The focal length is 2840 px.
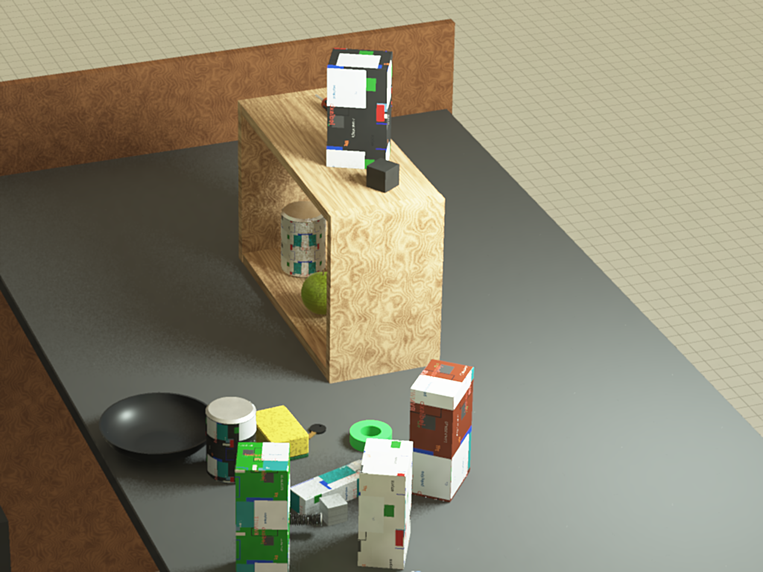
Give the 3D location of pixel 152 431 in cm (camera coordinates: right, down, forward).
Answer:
(-34.7, 22.1, 430.0)

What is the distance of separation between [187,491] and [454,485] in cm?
39.2

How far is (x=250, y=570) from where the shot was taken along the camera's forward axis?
12.886 ft

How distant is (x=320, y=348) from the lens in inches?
177.36

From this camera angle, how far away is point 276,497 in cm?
387.0

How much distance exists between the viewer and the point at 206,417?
4.151 meters

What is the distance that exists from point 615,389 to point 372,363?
1.256ft

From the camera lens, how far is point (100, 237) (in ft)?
15.960

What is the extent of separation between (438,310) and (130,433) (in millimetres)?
530

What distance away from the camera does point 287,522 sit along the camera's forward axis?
388.9cm

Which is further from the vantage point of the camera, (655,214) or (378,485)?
(655,214)

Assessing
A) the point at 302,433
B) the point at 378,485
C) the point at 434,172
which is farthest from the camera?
the point at 434,172

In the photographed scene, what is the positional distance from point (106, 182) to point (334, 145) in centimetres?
74.3

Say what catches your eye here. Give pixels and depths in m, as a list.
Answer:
- sponge (282, 430): 4.241 m
- block (333, 509): 4.079 m

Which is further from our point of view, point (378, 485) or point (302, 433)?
point (302, 433)

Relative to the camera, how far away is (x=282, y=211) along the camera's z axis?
468.7 cm

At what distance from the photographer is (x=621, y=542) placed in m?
4.064

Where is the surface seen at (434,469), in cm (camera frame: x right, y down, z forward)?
(7.6, 26.7, 413.1)
